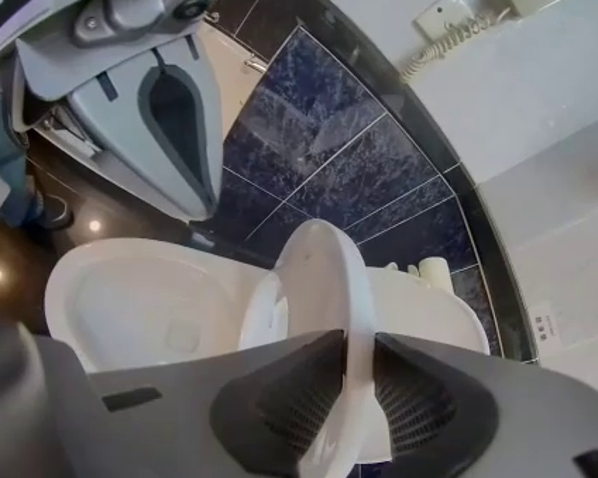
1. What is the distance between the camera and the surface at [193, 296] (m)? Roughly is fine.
0.58
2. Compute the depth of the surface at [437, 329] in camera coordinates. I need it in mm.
264
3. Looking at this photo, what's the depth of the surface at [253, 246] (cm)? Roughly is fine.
97
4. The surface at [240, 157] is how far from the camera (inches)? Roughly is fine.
22
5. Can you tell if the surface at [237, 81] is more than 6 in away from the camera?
yes
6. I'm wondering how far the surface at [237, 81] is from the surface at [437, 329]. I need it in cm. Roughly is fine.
58
